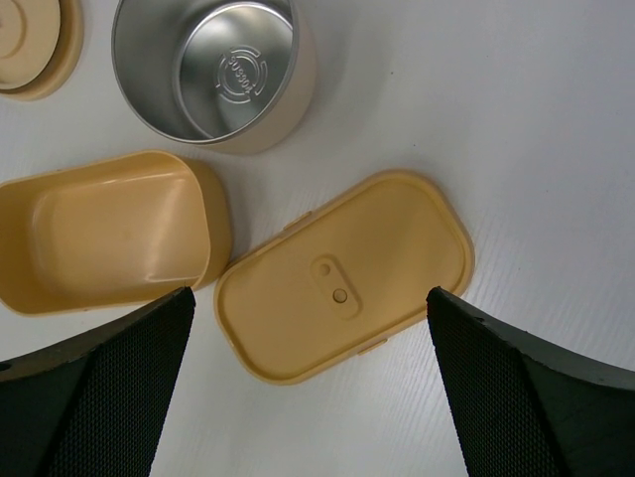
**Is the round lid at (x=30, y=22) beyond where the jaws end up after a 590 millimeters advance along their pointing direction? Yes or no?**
no

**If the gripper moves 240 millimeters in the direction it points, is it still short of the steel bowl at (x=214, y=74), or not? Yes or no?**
no

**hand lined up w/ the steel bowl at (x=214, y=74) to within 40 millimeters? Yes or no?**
no

